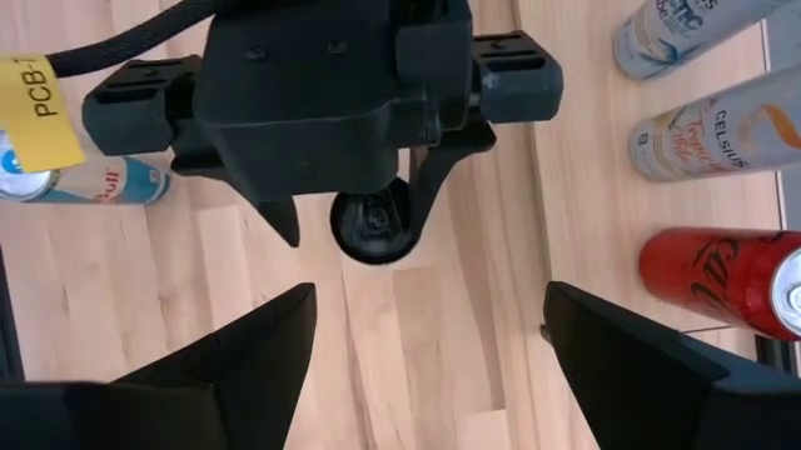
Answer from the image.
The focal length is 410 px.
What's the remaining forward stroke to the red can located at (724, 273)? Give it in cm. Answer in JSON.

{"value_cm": 12.9}

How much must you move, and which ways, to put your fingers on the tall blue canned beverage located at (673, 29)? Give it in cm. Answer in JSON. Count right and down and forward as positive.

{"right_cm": 17.4, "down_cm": -8.6, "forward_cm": 20.2}

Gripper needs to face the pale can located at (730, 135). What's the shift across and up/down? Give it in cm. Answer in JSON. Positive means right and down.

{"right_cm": 18.5, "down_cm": -2.4}

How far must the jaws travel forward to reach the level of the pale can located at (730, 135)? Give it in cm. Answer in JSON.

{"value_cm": 14.5}

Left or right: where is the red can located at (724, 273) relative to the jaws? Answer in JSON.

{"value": "right"}

